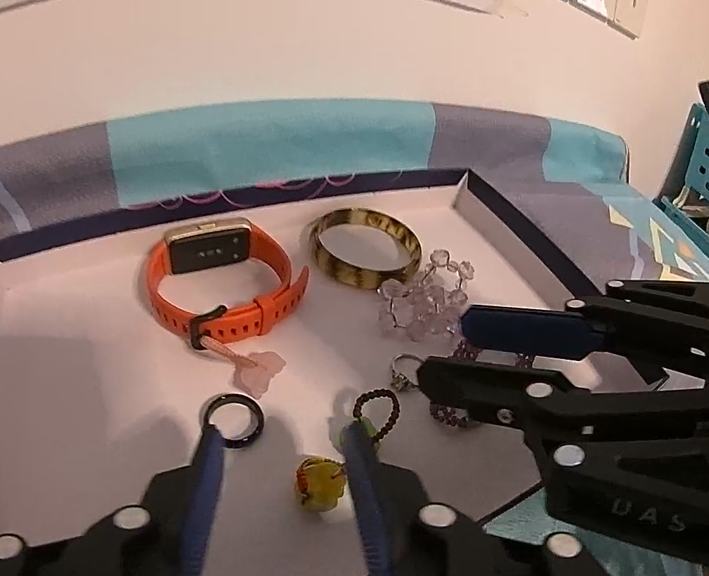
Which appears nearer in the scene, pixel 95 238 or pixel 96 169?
pixel 95 238

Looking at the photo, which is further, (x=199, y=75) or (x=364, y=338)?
(x=199, y=75)

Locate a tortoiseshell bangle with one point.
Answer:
[365, 244]

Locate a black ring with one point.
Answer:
[234,421]

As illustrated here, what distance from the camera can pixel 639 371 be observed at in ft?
0.62

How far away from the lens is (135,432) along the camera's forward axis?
137 millimetres

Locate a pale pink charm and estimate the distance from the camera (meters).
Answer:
(257, 371), 0.165 meters

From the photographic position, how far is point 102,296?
0.589 ft

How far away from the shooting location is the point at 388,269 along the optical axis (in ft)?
0.77

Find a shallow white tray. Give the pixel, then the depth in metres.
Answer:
(53, 364), 0.147 metres

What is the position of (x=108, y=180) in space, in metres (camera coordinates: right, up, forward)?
(-0.157, 0.074, 0.243)

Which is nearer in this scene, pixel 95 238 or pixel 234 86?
pixel 95 238

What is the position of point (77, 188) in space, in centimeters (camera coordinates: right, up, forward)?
(-17.6, 7.0, 23.4)

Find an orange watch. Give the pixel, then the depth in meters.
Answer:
[223,290], 0.198 meters

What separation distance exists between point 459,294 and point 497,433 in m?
0.07

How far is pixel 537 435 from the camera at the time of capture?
0.10 m

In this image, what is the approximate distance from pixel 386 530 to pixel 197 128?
26.5 centimetres

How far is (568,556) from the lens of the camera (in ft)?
0.20

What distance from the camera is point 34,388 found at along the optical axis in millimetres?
137

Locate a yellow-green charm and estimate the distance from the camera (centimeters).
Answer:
[320, 482], 12.8 centimeters

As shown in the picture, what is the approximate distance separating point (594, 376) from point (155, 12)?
33.1cm

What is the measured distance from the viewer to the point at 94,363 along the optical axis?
0.15 meters

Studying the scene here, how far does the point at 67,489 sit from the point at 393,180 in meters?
0.23
